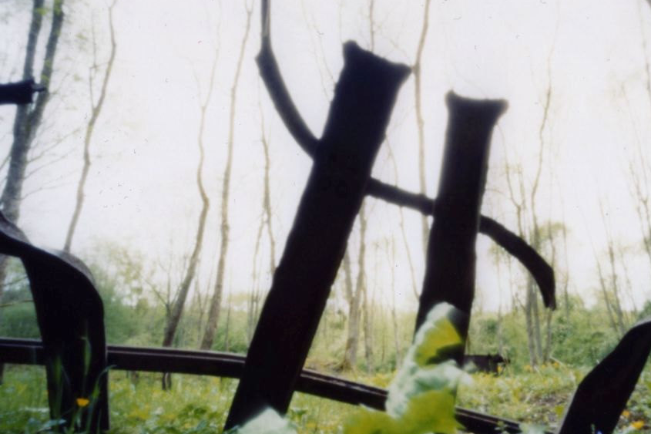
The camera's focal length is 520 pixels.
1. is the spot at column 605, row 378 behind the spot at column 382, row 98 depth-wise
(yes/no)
yes
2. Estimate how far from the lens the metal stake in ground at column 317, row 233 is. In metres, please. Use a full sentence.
In camera coordinates, the metal stake in ground at column 317, row 233 has a depth of 1.22 m.
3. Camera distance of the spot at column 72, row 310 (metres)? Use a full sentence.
In this image, the depth of the spot at column 72, row 310 is roughly 1.27 m.
